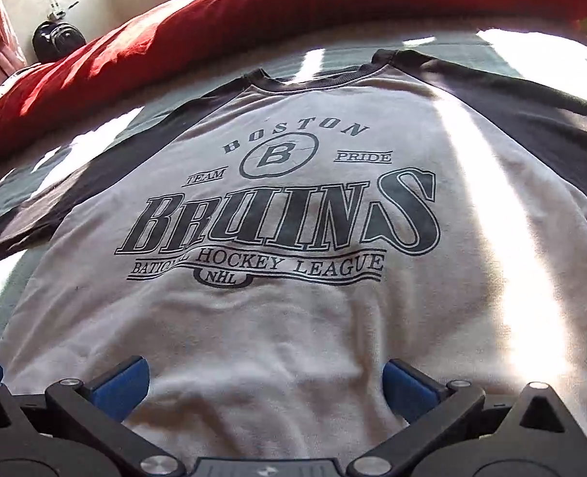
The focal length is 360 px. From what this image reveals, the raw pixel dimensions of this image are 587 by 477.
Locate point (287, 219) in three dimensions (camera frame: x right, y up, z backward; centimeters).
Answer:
(-0.3, 1.1, -21.8)

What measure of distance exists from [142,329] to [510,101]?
0.336m

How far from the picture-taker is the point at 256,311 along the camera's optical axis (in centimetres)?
17.8

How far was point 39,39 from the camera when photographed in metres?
1.375

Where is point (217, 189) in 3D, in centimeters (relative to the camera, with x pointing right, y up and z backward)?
(-5.6, 3.7, -26.4)

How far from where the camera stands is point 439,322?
149mm

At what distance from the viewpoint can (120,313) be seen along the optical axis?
20.5cm

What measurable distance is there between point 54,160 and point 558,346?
765mm

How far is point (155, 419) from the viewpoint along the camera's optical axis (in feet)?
0.487

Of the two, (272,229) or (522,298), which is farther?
(272,229)

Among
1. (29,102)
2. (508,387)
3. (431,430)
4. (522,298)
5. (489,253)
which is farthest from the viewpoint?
(29,102)

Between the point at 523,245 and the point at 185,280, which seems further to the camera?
the point at 185,280

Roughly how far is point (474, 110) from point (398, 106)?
0.219 feet

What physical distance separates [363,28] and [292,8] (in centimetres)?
13.0

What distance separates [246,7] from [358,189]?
20.82 inches

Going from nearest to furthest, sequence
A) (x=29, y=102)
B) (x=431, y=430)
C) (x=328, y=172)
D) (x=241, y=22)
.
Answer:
(x=431, y=430)
(x=328, y=172)
(x=241, y=22)
(x=29, y=102)

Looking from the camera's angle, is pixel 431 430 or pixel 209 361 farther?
pixel 209 361

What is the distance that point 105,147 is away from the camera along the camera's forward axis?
1.589 feet

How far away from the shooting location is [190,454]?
0.133m

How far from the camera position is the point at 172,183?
30.3cm

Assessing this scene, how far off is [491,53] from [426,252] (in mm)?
366

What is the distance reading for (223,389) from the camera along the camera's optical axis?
0.148 metres

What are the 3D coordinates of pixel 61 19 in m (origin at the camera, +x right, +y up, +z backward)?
(-1.342, 1.386, -1.547)
